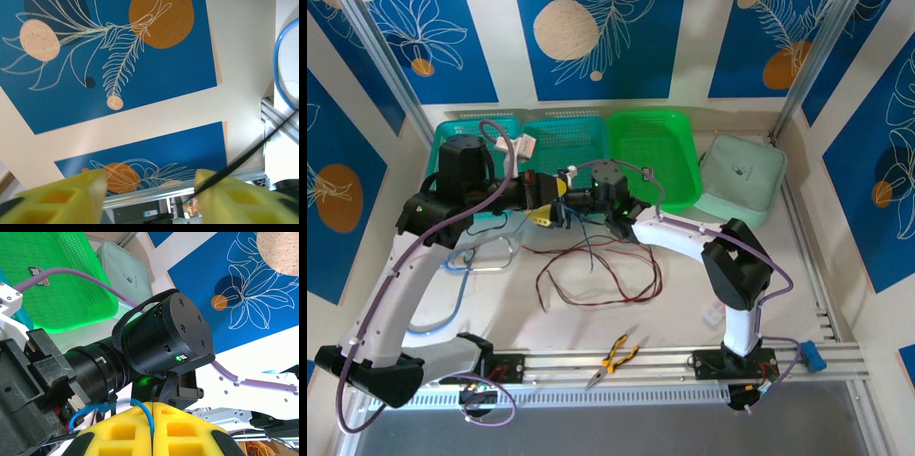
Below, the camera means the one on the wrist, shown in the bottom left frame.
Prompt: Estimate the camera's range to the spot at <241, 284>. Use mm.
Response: Depth: 660 mm.

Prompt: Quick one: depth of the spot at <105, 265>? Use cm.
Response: It's about 57.0 cm away.

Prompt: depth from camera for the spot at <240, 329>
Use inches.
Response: The depth is 27.5 in.

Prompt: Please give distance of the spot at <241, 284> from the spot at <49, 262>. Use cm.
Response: The distance is about 63.3 cm.

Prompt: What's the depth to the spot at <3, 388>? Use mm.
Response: That's 93 mm.

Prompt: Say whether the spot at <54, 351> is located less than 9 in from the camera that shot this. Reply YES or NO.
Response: YES.

